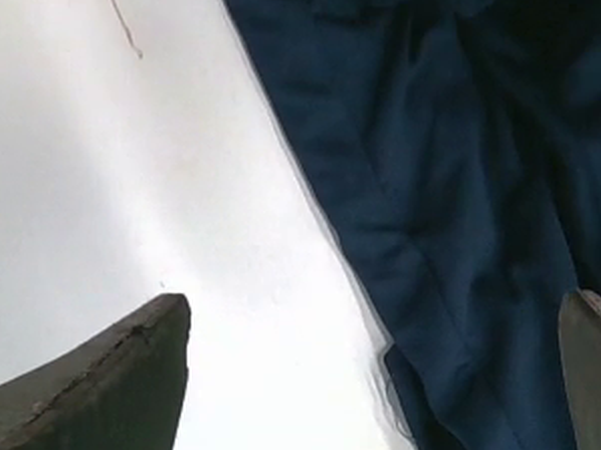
Question: Does pixel (529,390) lie beyond 20 inches of the camera? (yes/no)
Answer: No

Question: In this picture, how far from the camera is pixel (224,109) (inches)? A rough figure will do.
Answer: 11

Question: From the camera, how far is pixel (312,139) (inches)? A rough figure will do.
Answer: 11

Question: Please tell me the depth of pixel (183,420) as seen from the camera. Answer in inches. A rough figure will do.
Answer: 11

Question: Find the depth of pixel (509,438). Answer in inches. A rough figure will do.
Answer: 11

Question: Estimate depth: pixel (189,207). Answer in inches. A rough figure will do.
Answer: 11

